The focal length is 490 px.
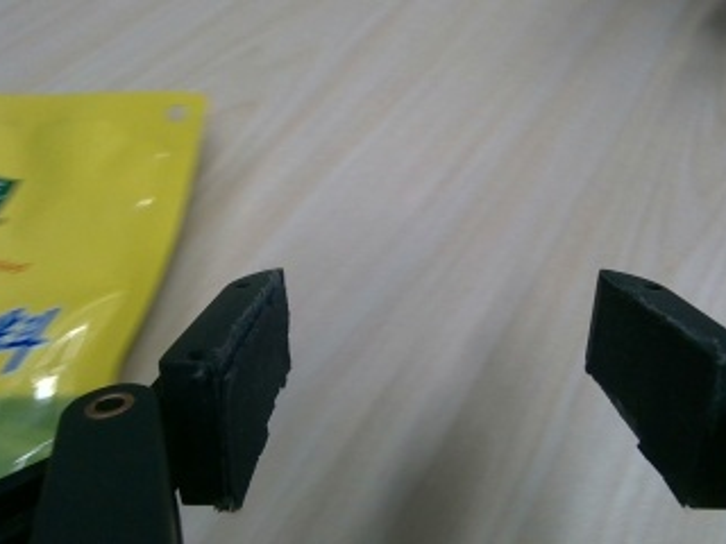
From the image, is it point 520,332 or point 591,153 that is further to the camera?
point 591,153

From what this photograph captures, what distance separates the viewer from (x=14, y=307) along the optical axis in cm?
14.6

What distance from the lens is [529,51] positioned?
219mm

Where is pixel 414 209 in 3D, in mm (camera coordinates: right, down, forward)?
(19, -22, 176)

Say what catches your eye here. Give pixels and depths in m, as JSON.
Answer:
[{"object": "pouch", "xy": [28, 261], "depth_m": 0.156}]

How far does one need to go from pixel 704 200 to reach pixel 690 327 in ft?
0.432

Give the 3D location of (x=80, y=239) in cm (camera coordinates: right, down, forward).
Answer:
(-8.9, -1.0, 16.1)

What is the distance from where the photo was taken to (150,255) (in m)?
0.160

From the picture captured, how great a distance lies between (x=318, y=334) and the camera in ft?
0.504

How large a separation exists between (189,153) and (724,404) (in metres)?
0.168

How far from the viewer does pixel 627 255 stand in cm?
16.3

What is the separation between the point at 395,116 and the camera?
7.88 inches

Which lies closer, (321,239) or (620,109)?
(321,239)

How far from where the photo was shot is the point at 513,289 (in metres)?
0.158

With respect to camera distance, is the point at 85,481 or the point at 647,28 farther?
the point at 647,28

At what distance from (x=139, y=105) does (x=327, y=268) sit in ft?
0.306

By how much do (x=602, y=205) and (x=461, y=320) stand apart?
72mm

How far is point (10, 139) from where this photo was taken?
0.596ft
